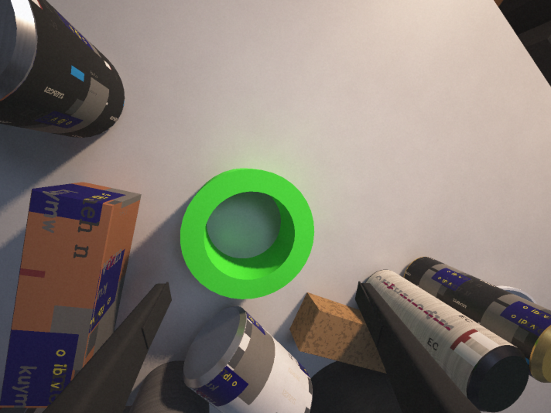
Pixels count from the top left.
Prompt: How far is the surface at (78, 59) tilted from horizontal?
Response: About 90 degrees.

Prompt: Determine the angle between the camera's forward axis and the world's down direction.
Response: About 17 degrees.

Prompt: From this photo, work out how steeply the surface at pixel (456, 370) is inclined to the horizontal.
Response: About 90 degrees.

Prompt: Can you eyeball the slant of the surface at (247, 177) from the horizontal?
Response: About 0 degrees.

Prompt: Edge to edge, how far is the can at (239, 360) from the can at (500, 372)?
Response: About 9.7 centimeters.

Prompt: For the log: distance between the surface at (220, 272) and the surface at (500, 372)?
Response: About 21.0 centimeters.

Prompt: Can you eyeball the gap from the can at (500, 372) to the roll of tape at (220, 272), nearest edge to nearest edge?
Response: About 10.6 centimeters.

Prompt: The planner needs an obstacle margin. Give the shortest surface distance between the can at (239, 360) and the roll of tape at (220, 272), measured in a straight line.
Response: About 2.2 centimeters.

